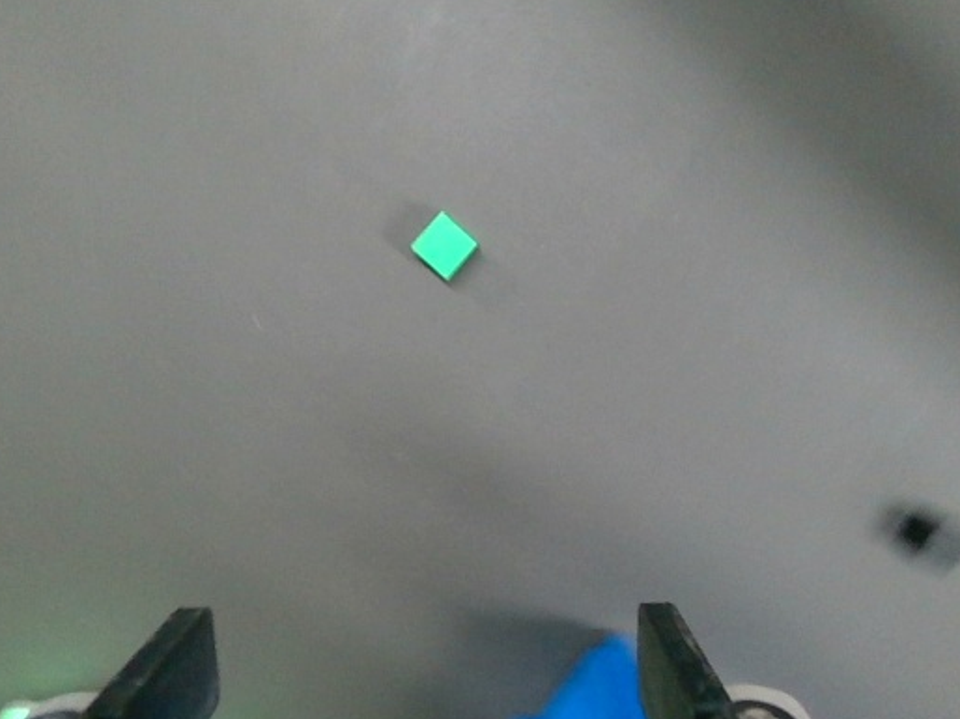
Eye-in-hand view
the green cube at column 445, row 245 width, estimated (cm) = 4.0
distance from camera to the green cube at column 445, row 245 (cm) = 55.8
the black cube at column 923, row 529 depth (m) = 0.618
